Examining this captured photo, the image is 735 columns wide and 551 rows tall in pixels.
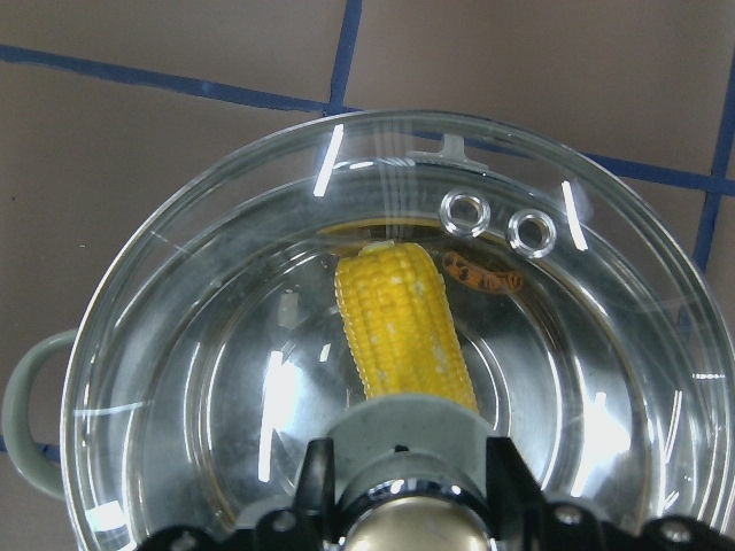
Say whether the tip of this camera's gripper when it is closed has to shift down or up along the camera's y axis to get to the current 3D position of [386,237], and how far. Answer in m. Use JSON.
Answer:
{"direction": "up", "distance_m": 0.075}

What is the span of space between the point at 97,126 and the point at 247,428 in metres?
0.20

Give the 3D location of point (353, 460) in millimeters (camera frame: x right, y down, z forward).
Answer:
(-6, 54, 151)

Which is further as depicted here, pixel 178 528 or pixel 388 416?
pixel 388 416

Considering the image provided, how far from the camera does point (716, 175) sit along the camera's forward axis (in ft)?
1.08

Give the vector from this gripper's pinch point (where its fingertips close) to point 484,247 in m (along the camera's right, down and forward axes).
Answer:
(0.036, -0.071, 0.066)

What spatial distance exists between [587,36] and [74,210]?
13.12 inches

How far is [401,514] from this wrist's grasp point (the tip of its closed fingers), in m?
0.03

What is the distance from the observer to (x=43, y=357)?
204mm

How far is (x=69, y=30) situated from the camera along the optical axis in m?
0.32

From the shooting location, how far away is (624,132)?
1.073 ft

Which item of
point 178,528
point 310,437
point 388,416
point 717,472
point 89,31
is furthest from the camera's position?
point 89,31

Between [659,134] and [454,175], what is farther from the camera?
[659,134]

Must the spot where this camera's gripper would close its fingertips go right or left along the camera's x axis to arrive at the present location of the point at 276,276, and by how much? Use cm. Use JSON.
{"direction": "left", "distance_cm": 5.5}

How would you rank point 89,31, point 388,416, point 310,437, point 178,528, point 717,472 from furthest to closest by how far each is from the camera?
point 89,31, point 310,437, point 717,472, point 388,416, point 178,528

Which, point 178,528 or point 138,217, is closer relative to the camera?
point 178,528

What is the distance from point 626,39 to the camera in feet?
1.07

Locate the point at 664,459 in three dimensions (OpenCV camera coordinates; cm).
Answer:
(11.3, 7.3, 20.6)

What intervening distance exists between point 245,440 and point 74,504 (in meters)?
0.09

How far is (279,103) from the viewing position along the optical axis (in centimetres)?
32.2

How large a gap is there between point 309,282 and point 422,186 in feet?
0.28

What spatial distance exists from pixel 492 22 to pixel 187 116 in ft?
0.64

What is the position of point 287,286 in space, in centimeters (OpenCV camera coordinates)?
(-4.2, 0.7, 25.6)

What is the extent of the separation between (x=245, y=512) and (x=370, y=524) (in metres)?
0.15

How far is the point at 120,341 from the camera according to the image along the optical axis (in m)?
0.19

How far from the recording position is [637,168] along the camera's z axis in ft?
1.07

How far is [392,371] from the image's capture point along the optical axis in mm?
234
